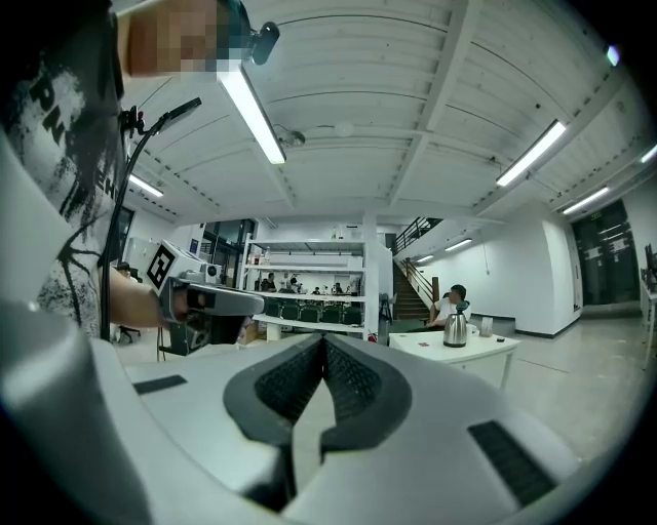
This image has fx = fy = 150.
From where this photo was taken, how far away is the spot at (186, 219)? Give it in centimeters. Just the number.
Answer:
340.0
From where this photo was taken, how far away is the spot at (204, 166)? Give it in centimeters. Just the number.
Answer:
191.2
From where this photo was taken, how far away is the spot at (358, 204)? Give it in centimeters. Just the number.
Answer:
290.9
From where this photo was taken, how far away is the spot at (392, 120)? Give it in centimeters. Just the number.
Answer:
129.1
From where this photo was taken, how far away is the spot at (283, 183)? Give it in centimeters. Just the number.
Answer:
238.7
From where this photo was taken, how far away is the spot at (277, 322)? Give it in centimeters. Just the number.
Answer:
211.1
